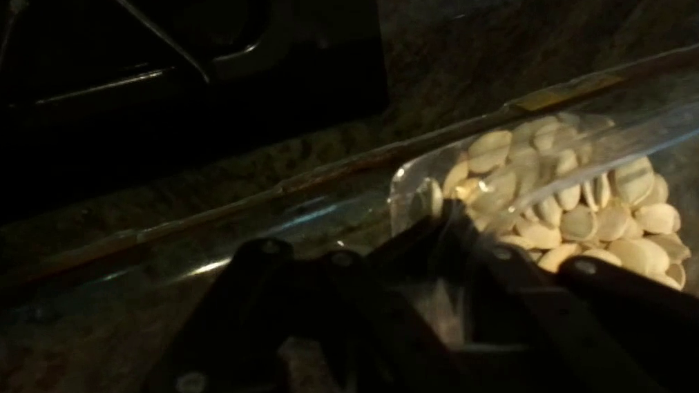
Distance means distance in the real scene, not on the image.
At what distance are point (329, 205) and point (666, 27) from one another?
0.440 m

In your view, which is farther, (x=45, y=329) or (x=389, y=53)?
(x=389, y=53)

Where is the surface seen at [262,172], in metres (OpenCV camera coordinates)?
(-0.061, -0.017, 0.354)

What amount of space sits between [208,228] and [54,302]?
55 mm

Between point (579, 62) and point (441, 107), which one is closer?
point (441, 107)

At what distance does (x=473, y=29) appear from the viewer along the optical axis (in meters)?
0.387

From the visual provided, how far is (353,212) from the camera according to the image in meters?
0.202

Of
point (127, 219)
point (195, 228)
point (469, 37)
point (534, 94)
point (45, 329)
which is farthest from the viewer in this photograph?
point (534, 94)

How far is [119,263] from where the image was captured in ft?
0.581

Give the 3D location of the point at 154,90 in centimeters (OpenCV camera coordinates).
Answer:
(-11.4, -6.2, 29.3)

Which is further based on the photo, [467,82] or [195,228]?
[467,82]

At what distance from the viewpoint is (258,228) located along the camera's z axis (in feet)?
0.631

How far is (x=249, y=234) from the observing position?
191 mm

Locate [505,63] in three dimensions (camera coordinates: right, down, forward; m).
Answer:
(0.127, -0.108, 0.412)

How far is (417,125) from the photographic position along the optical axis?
39.7cm

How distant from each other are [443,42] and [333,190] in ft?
0.727

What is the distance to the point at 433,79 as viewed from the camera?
1.270 feet

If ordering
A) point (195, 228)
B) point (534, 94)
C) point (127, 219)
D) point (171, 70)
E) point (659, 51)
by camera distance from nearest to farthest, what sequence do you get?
point (195, 228) → point (171, 70) → point (127, 219) → point (534, 94) → point (659, 51)

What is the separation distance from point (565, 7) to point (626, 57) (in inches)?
3.81

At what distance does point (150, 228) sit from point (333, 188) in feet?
0.598

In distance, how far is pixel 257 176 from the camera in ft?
1.161

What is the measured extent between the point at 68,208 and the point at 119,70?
0.303 feet

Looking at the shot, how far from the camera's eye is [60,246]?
318 millimetres
